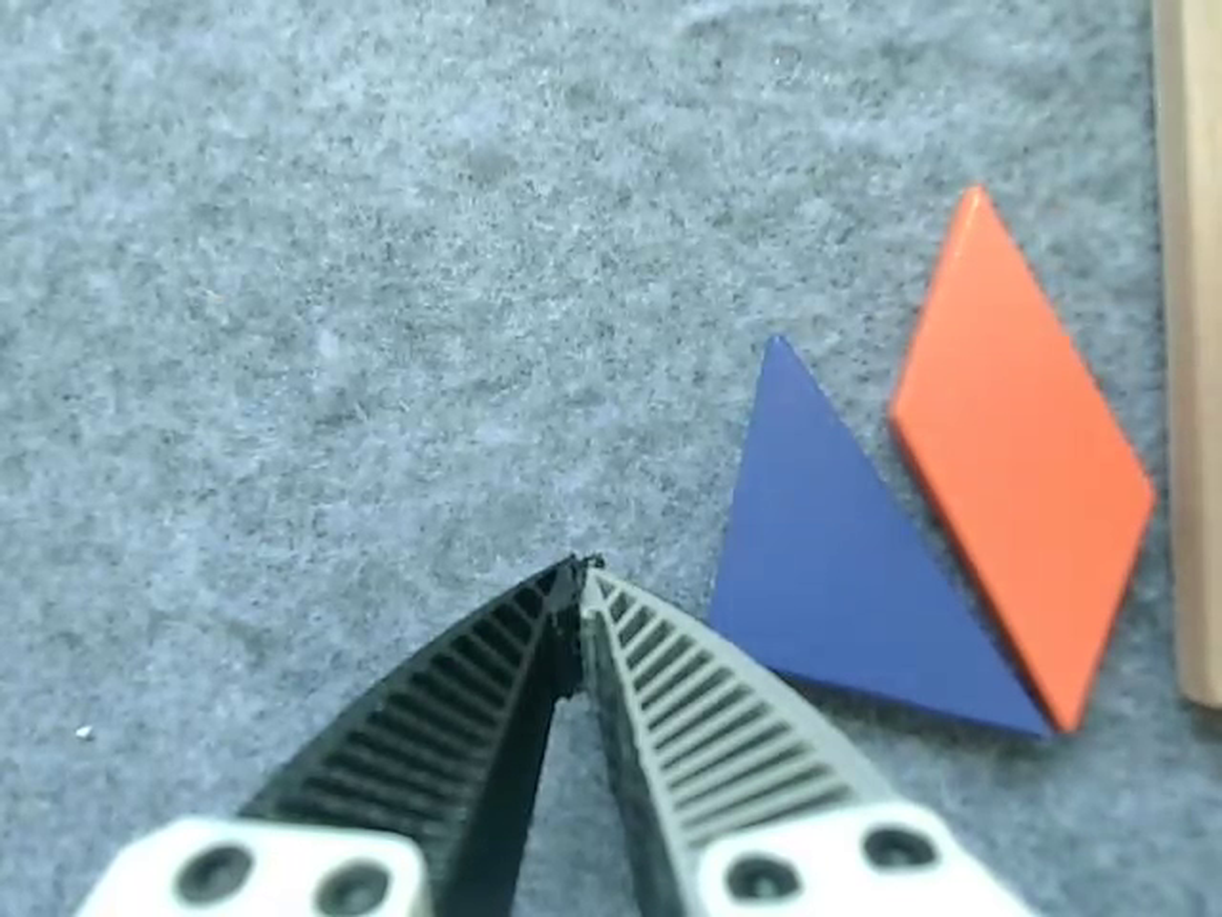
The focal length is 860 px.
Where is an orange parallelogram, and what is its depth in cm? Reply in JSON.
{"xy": [1020, 453], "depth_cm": 11.5}
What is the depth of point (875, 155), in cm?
12.8
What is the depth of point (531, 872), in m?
0.13
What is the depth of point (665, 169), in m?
0.13
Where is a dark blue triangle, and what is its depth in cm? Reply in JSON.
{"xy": [833, 593], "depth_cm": 11.7}
